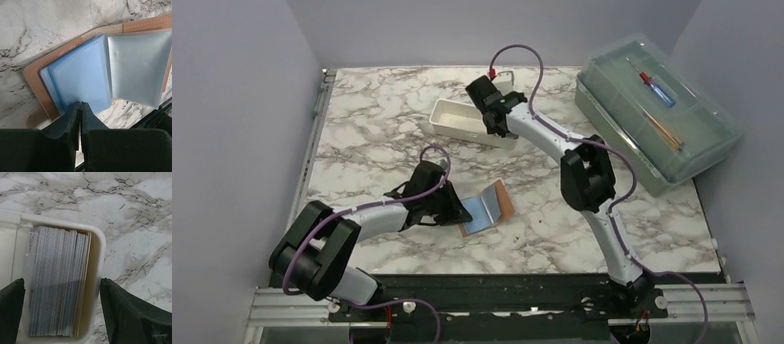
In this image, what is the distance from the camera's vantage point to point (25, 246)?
18.1 centimetres

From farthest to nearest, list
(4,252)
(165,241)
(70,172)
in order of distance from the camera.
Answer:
1. (165,241)
2. (70,172)
3. (4,252)

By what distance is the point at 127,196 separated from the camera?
22.3cm

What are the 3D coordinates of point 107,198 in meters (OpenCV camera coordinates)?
(0.024, -0.068, 0.213)

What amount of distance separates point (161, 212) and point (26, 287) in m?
0.191

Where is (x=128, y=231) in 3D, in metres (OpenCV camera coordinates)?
(0.051, -0.031, 0.228)

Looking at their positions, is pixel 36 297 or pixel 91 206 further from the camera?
pixel 91 206

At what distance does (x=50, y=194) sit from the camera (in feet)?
0.621

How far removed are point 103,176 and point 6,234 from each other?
0.402 feet

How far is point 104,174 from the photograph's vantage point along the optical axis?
0.209 metres

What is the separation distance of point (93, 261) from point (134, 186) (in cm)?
12.7

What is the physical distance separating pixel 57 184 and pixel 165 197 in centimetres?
13.9

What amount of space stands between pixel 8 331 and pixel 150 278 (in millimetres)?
191

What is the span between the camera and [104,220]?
215 millimetres

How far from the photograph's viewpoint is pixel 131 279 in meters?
0.237

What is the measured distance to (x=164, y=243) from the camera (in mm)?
249

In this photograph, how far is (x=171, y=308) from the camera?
0.267 meters

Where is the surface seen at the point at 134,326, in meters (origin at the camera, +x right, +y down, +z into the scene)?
(0.021, 0.029, 0.080)

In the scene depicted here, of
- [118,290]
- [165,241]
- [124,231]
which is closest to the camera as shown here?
[118,290]

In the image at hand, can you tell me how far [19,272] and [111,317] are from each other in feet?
0.342

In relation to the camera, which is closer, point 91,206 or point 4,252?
point 4,252

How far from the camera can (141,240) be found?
236 millimetres

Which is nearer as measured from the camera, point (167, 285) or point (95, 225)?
point (95, 225)
